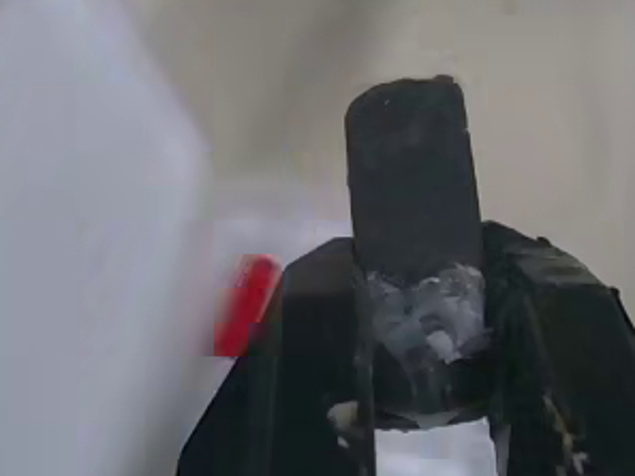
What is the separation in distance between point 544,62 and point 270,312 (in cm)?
23.8

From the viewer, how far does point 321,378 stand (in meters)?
0.072

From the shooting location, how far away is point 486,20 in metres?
0.304

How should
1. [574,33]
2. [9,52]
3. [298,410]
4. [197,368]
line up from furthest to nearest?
[574,33] → [197,368] → [9,52] → [298,410]

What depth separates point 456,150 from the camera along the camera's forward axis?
9.2 cm

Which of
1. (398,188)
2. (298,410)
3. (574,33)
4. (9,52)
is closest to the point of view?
(298,410)

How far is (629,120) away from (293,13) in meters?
0.122

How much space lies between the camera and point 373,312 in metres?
0.086

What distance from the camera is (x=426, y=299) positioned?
0.278 ft

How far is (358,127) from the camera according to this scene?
97 mm

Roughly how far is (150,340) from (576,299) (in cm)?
14.5

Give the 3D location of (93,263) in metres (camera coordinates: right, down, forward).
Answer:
(-0.049, 0.006, 0.188)

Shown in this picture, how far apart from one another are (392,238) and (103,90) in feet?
0.389

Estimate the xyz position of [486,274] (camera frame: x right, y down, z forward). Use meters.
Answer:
(0.017, 0.004, 0.086)

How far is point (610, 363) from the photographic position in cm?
7.1

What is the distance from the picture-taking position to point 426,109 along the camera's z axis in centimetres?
9.5

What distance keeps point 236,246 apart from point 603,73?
5.99 inches

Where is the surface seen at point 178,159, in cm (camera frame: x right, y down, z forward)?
(-3.6, -2.1, 22.1)

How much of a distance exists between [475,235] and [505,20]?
0.779 ft

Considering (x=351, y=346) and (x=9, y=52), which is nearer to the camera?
(x=351, y=346)

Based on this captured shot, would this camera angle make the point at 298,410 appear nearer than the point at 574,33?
Yes

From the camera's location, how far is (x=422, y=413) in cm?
8.1

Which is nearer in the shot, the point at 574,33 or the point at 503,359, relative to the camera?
the point at 503,359
